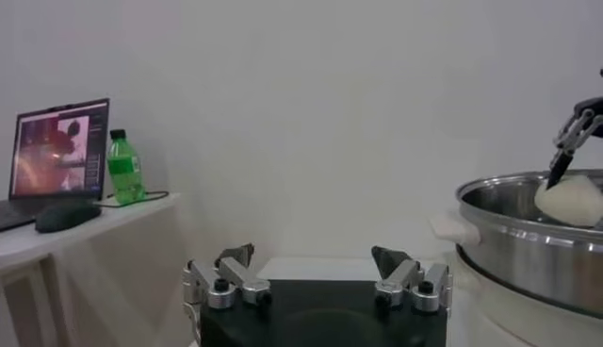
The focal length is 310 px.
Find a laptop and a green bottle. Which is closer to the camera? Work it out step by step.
Laptop: pixel (58, 149), depth ≈ 82.1 cm
Green bottle: pixel (123, 168), depth ≈ 69.0 cm
Comparison: 69.0 < 82.1
Closer to the camera: green bottle
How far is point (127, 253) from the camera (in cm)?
102.6
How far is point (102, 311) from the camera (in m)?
1.130
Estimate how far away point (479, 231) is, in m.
0.346
